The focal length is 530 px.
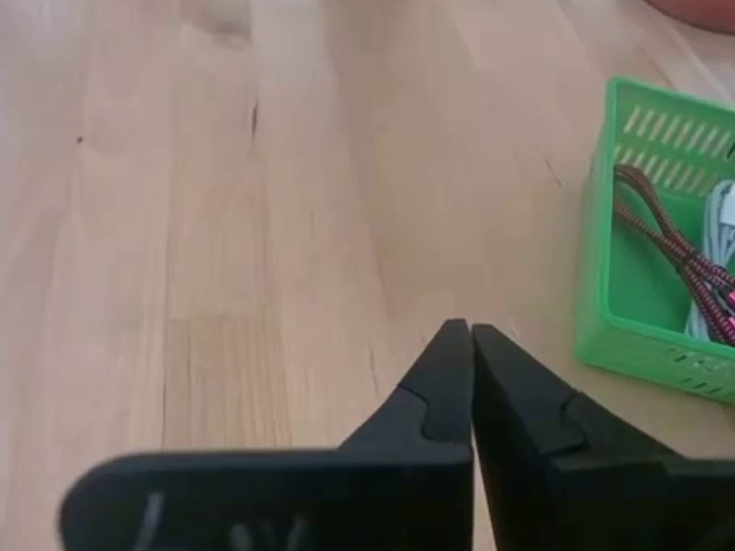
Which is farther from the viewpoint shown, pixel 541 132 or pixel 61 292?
pixel 541 132

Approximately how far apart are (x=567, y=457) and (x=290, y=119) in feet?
0.919

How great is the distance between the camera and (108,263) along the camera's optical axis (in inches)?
9.73

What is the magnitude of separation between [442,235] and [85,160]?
184 mm

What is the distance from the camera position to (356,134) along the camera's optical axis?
30.4 centimetres

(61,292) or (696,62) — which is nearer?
(61,292)

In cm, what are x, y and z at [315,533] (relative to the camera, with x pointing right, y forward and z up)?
(-0.4, 4.5, -2.1)

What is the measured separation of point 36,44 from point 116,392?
0.236 meters

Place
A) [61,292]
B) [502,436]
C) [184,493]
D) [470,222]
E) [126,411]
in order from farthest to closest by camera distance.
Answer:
[470,222] > [61,292] > [126,411] > [502,436] > [184,493]

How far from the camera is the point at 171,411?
0.688 ft

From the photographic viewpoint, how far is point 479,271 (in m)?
0.253

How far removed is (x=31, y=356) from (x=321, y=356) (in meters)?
0.111

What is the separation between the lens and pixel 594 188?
0.252 metres

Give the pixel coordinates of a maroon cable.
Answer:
[704, 261]

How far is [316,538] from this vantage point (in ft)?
0.147

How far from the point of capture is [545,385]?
7.6 cm

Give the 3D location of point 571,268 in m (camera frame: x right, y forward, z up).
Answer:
(0.103, 0.258, 0.004)

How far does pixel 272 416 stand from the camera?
210 mm

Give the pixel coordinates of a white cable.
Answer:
(724,222)
